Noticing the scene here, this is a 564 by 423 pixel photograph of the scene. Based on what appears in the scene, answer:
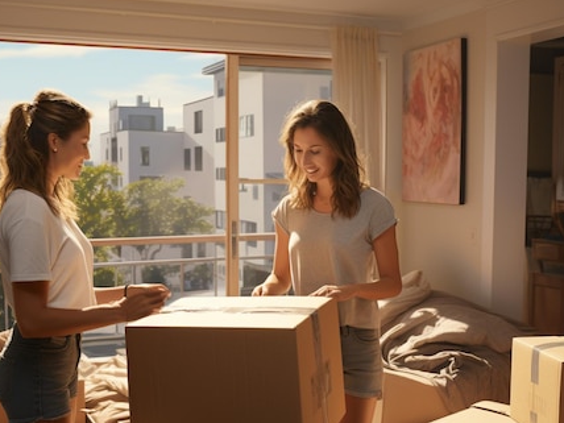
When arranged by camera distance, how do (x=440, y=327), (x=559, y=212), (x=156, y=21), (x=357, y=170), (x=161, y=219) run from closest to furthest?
(x=357, y=170)
(x=440, y=327)
(x=156, y=21)
(x=559, y=212)
(x=161, y=219)

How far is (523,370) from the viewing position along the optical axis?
211cm

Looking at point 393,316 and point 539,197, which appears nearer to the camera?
point 393,316

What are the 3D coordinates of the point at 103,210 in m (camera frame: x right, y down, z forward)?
(-1.65, -0.01, 7.09)

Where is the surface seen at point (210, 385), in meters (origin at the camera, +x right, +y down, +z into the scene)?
(-0.14, 0.33, 1.48)

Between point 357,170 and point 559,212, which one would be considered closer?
point 357,170

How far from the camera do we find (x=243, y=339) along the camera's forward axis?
1456 millimetres

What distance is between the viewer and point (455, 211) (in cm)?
479

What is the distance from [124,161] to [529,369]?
605 centimetres

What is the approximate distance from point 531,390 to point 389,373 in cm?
154

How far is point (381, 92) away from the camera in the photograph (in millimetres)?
5200

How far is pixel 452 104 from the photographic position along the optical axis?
4.72 metres

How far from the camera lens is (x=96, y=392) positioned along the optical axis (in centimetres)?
411

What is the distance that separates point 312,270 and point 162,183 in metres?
5.29

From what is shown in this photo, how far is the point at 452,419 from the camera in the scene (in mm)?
2191

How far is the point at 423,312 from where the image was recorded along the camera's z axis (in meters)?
4.04

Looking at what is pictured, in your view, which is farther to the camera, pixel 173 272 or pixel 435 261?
pixel 173 272

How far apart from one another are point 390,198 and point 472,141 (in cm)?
80

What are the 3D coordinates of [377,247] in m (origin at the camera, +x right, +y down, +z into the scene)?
(0.28, 0.10, 2.27)

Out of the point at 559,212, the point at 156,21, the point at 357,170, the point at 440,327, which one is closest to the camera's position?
the point at 357,170

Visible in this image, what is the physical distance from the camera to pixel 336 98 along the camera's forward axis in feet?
16.2

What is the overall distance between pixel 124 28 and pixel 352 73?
1452mm

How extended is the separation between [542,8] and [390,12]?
1102mm
